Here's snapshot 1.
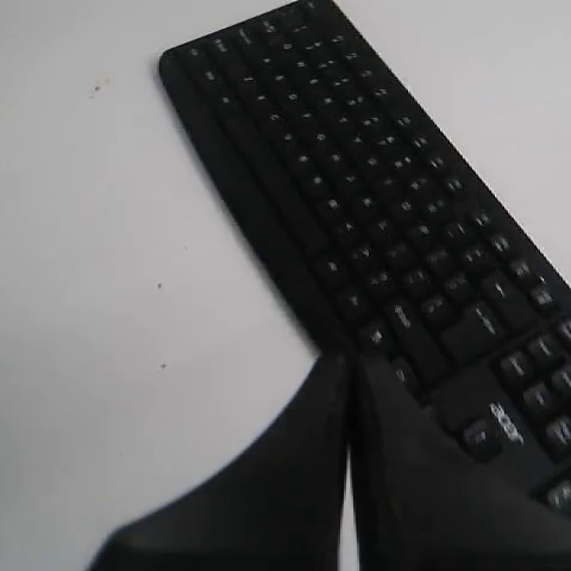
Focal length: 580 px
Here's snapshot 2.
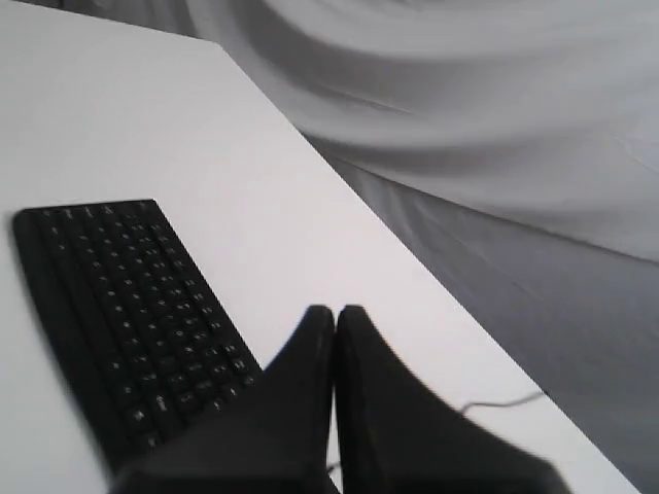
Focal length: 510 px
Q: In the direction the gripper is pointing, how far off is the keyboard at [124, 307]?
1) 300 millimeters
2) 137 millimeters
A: 1
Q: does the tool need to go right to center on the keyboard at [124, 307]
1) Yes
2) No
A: 2
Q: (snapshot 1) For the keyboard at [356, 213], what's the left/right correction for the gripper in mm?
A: right by 9 millimeters
